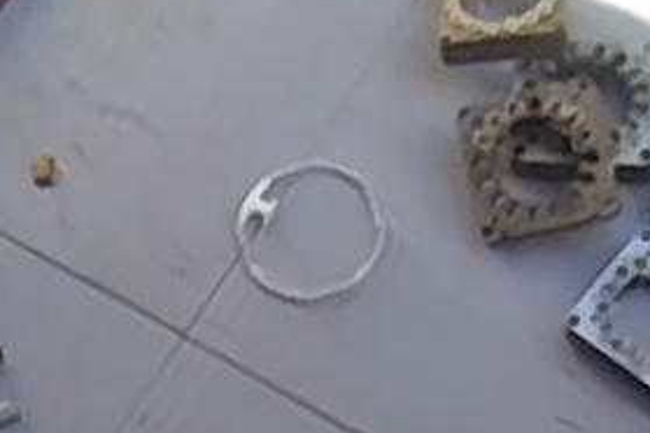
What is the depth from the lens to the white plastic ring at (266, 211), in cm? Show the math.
Edges: (233, 232), (389, 232)
Physical size across the view: about 7.9 cm
Size in pixels = 389 - 233 = 156 px
Focal length: about 1590 px
Distance from the camera = focal length * physical size / size in pixels = 1590 * 7.9 / 156 = 80.5 cm
